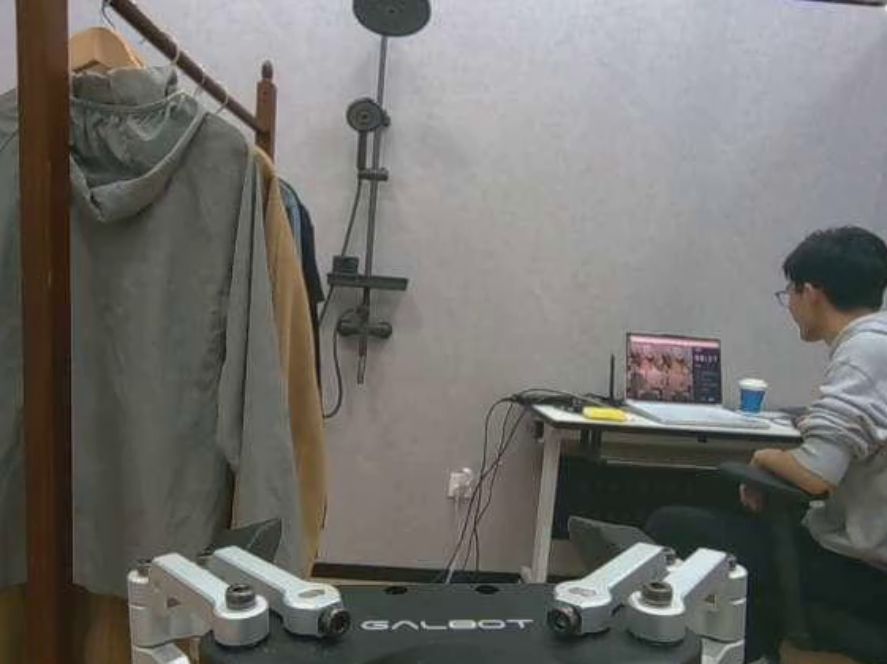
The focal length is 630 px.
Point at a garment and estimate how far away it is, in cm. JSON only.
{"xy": [851, 426], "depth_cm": 119.7}
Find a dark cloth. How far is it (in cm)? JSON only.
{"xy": [837, 581], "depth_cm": 131.3}
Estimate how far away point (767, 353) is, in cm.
227.7
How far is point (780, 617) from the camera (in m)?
1.295
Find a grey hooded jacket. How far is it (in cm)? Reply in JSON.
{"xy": [179, 394], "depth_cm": 76.9}
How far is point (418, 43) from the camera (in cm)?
211.1
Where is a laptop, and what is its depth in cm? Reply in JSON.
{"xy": [674, 370], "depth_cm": 207.4}
